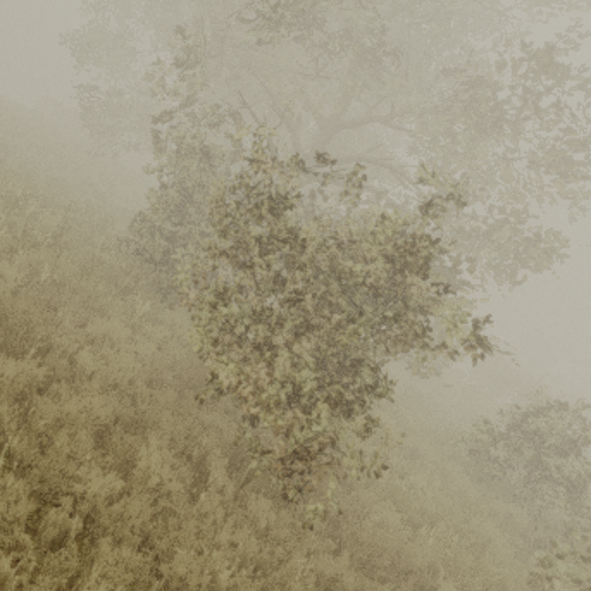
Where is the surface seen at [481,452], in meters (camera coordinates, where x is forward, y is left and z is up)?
(12.05, -3.43, -2.86)

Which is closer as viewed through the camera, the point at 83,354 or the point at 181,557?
the point at 181,557

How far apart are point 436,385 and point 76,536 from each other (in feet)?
47.1

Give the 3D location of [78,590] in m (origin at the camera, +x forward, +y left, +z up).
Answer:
(4.21, 1.61, -2.10)

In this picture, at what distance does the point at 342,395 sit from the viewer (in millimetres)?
6794

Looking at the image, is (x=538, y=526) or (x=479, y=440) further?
(x=479, y=440)

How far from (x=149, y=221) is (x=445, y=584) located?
7.72 m

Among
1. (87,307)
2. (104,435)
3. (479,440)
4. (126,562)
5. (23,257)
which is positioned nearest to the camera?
(126,562)

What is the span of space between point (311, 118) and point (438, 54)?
698 centimetres

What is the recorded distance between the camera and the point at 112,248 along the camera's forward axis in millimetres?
10790

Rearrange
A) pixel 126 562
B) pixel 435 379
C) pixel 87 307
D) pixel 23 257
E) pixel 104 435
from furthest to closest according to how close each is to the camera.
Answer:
pixel 435 379 > pixel 87 307 > pixel 23 257 > pixel 104 435 > pixel 126 562

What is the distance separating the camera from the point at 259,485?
6727 millimetres

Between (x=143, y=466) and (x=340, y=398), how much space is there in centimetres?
226

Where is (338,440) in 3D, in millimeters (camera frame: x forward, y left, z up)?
(5820, -358, -1345)

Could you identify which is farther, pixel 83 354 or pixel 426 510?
pixel 426 510

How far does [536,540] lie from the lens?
11.0 m

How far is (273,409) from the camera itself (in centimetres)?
621

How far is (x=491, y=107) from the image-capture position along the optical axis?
479 inches

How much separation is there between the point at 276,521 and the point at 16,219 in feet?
24.9

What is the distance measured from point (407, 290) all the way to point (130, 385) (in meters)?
3.77

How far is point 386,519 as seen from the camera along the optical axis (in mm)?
7635

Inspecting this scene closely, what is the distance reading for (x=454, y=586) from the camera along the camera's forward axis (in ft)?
23.9

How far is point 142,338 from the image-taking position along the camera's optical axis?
8.44 m
